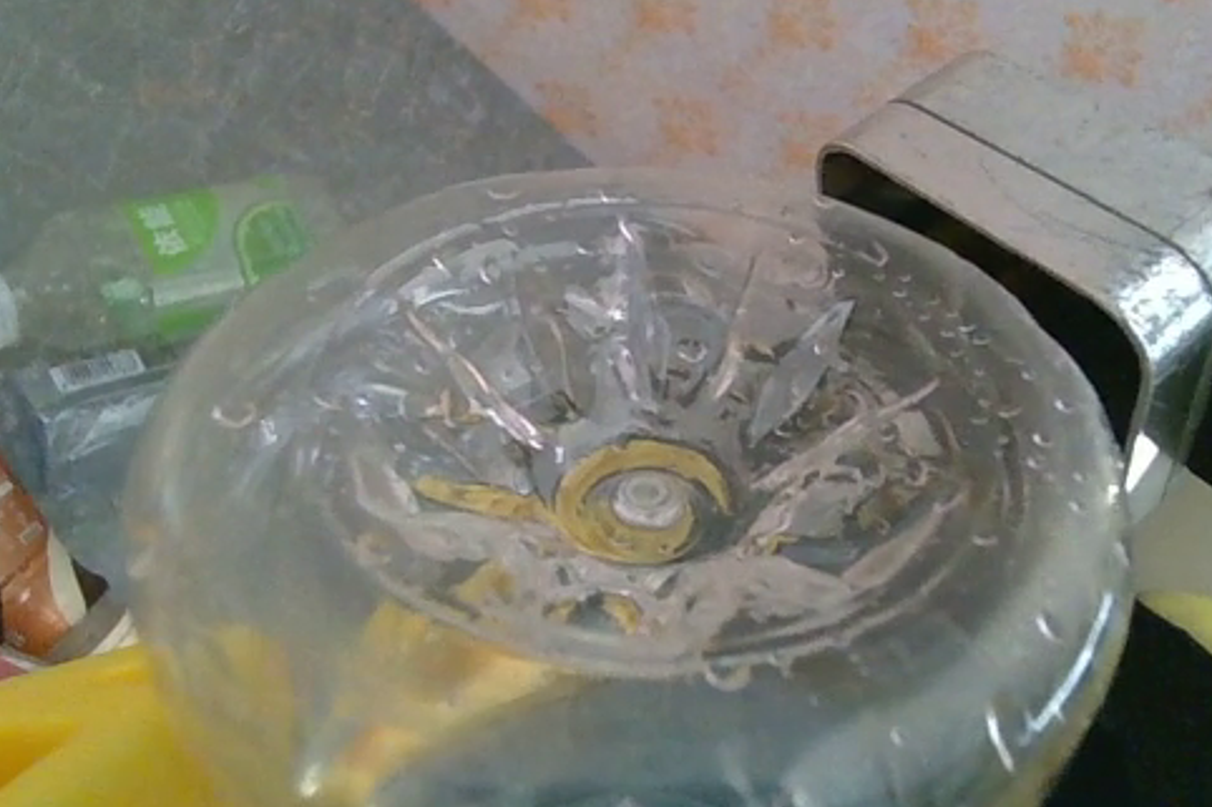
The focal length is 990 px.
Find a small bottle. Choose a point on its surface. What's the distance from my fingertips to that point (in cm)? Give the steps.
Where the fingertips would meet: pixel (697, 642), depth ≈ 9.4 cm
Small bottle: pixel (134, 272), depth ≈ 40.2 cm
Forward = object depth - fingertip depth = 40.2 - 9.4 = 30.8 cm
Right of the fingertips ≈ -22.6 cm
Down from the fingertips ≈ -3.6 cm
Distance = √(forward² + right² + down²) = √(30.8² + (-22.6)² + (-3.6)²) = 38.4 cm
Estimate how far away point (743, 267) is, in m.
0.083
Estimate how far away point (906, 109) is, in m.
0.103
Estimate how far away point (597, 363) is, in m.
0.077
